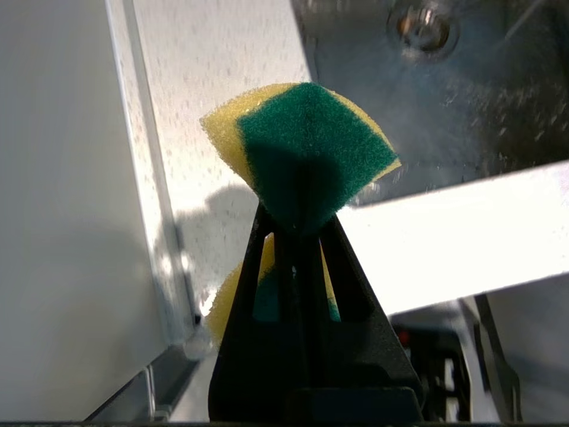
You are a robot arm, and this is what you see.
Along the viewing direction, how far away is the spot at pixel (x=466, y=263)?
355 millimeters.
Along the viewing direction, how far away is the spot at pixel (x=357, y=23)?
649 millimeters.
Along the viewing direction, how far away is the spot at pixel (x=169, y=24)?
385 millimeters.
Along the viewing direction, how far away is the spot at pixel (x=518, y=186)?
372 millimeters.
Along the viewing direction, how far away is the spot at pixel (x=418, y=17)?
656 millimeters.
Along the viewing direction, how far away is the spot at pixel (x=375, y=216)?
352 millimeters.
